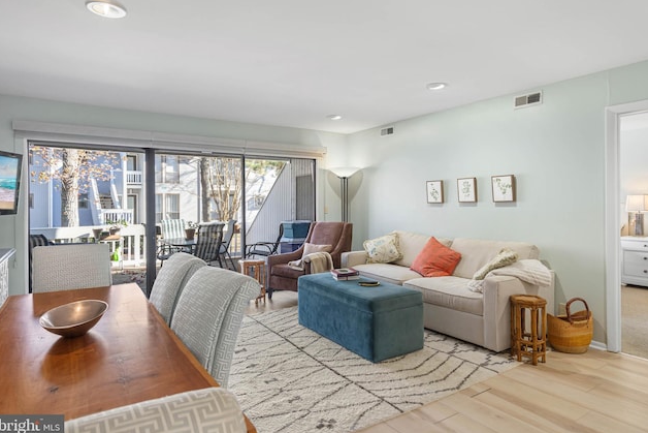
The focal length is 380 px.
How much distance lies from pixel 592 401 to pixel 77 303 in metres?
3.00

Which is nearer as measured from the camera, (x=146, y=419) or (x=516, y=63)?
(x=146, y=419)

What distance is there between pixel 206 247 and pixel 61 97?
234 cm

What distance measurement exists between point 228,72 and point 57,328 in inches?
101

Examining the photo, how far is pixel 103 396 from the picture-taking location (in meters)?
0.99

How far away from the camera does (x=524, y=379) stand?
9.00ft

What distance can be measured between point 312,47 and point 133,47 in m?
1.29

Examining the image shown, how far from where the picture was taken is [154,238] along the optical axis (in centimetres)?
484

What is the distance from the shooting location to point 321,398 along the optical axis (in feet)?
8.13

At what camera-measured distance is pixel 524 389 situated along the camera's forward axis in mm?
2598

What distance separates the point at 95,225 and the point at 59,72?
1985 mm

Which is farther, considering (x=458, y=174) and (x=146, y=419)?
(x=458, y=174)

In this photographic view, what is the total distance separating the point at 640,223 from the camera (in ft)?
19.3

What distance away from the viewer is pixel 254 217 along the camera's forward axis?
19.0ft

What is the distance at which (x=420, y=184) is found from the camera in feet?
16.6

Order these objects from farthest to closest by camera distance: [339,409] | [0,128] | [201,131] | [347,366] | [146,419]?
[201,131]
[0,128]
[347,366]
[339,409]
[146,419]

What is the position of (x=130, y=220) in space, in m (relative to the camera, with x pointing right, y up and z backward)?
(-2.43, -0.05, -4.81)

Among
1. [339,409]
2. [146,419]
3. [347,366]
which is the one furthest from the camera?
[347,366]

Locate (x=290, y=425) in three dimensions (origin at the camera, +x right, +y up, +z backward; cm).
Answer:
(-19, -118, -217)

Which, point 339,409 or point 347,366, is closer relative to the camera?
point 339,409

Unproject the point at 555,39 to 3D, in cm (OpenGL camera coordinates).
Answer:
(163, 124, -271)

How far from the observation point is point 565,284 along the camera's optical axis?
3590 millimetres

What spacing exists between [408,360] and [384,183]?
3.03 metres
